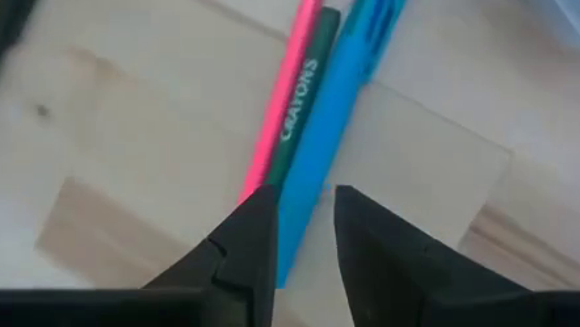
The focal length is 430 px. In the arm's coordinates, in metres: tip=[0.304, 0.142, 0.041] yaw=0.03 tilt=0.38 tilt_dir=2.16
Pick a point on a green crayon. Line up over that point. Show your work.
Green crayon: pixel (306, 99)
Spot straight below the gripper: (321, 174)
Error right in the image ~ -0.006 m
Error up in the image ~ 0.027 m
Image right, in the arm's axes = (cos(yaw), sin(yaw)) = (cos(0.03), sin(0.03)) = (1.000, 0.030)
Image up, in the arm's axes = (-sin(yaw), cos(yaw)) = (-0.030, 1.000)
Move = error right * image right + error up * image up = -0.006 * (1.000, 0.030) + 0.027 * (-0.030, 1.000) = (-0.007, 0.027) m
Target = tip + move = (0.304, 0.142) + (-0.007, 0.027) = (0.297, 0.169) m
Distance to move = sqrt((-0.007)**2 + 0.027**2) = 0.028 m
Lined up before moving (within 0.02 m)? 0.028 >= 0.02, so no
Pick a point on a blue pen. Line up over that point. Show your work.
Blue pen: pixel (353, 74)
Spot straight below the gripper: (321, 174)
Error right in the image ~ 0.011 m
Error up in the image ~ 0.036 m
Image right, in the arm's axes = (cos(yaw), sin(yaw)) = (cos(0.03), sin(0.03)) = (1.000, 0.030)
Image up, in the arm's axes = (-sin(yaw), cos(yaw)) = (-0.030, 1.000)
Move = error right * image right + error up * image up = 0.011 * (1.000, 0.030) + 0.036 * (-0.030, 1.000) = (0.010, 0.036) m
Target = tip + move = (0.304, 0.142) + (0.010, 0.036) = (0.314, 0.178) m
Distance to move = sqrt(0.010**2 + 0.036**2) = 0.037 m
Lined up before moving (within 0.02 m)? 0.037 >= 0.02, so no
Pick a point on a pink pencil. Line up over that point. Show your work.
Pink pencil: pixel (312, 1)
Spot straight below the gripper: (321, 174)
Error right in the image ~ -0.004 m
Error up in the image ~ 0.064 m
Image right, in the arm's axes = (cos(yaw), sin(yaw)) = (cos(0.03), sin(0.03)) = (1.000, 0.030)
Image up, in the arm's axes = (-sin(yaw), cos(yaw)) = (-0.030, 1.000)
Move = error right * image right + error up * image up = -0.004 * (1.000, 0.030) + 0.064 * (-0.030, 1.000) = (-0.006, 0.064) m
Target = tip + move = (0.304, 0.142) + (-0.006, 0.064) = (0.298, 0.206) m
Distance to move = sqrt((-0.006)**2 + 0.064**2) = 0.064 m
Lined up before moving (within 0.02 m)? 0.064 >= 0.02, so no
